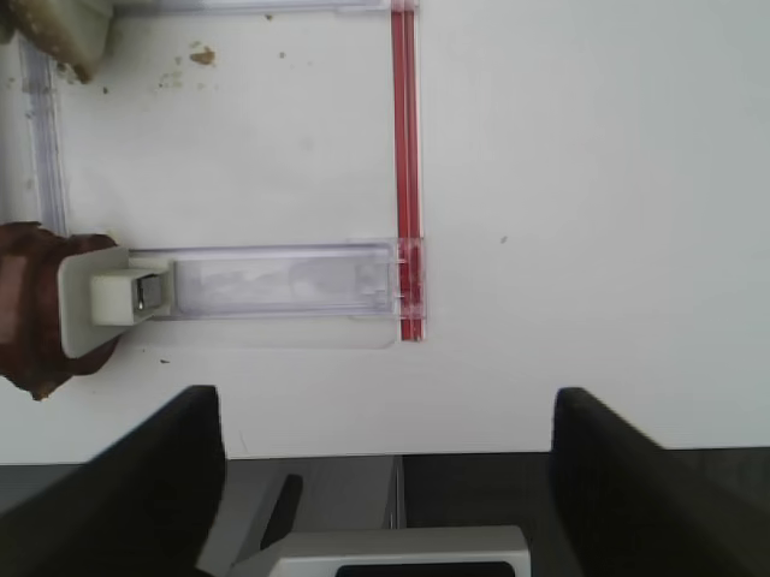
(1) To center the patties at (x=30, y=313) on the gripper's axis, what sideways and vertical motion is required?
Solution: left 13.1 centimetres and down 2.1 centimetres
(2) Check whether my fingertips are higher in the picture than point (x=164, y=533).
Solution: yes
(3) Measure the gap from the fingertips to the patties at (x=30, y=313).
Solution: approximately 16.5 centimetres
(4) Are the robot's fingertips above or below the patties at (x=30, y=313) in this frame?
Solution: below
